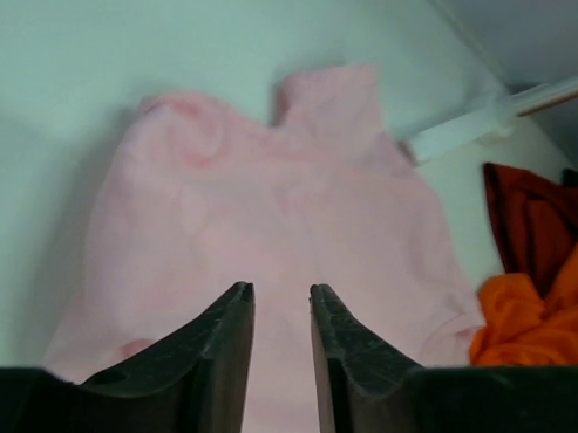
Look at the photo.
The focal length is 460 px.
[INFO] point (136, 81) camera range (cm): 28.2
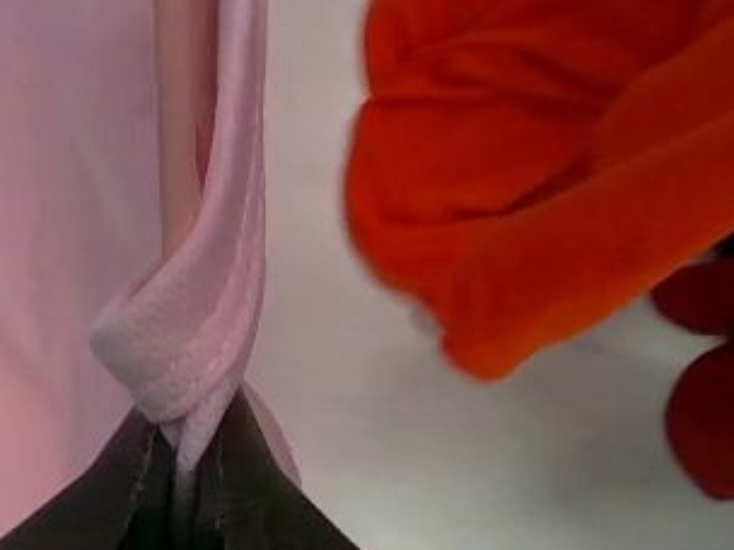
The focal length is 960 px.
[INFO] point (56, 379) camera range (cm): 42.5
